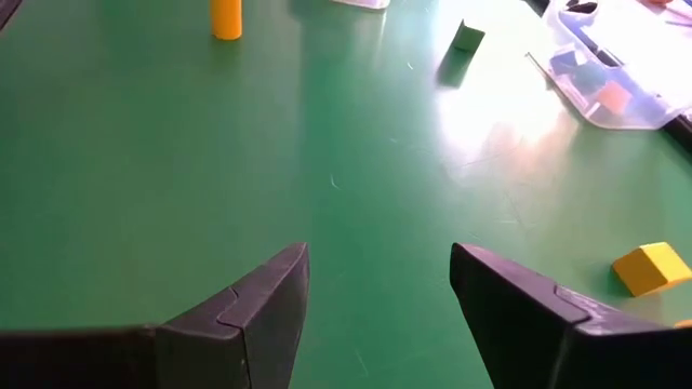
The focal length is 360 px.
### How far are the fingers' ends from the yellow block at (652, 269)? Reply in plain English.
Around 11 in, I'd say.

